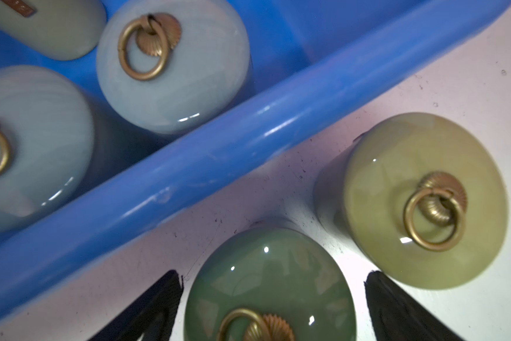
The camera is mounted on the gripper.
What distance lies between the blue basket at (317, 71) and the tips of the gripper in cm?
approximately 8.8 cm
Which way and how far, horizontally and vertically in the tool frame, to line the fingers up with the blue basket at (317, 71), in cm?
right by 1.4 cm, then up by 8.6 cm
